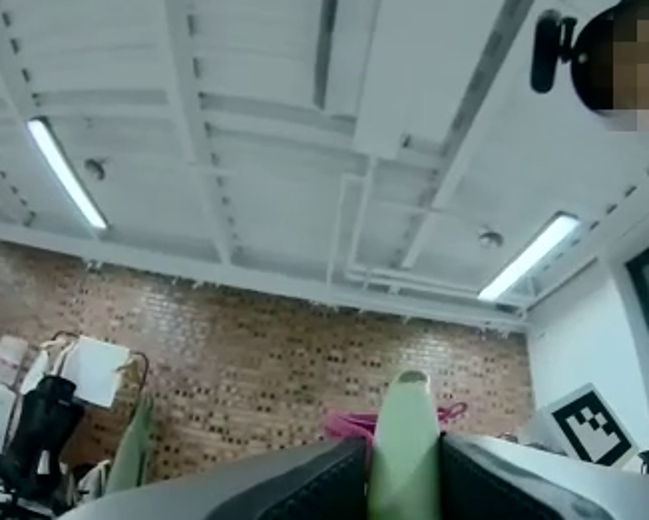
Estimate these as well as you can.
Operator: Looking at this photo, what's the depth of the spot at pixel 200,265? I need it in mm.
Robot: Somewhere near 3234 millimetres.
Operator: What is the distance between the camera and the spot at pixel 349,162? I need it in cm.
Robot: Its depth is about 220 centimetres.
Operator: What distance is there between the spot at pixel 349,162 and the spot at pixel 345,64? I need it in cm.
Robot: Close to 88 centimetres.
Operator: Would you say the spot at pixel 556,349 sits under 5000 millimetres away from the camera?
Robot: Yes
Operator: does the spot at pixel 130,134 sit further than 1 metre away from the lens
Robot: Yes
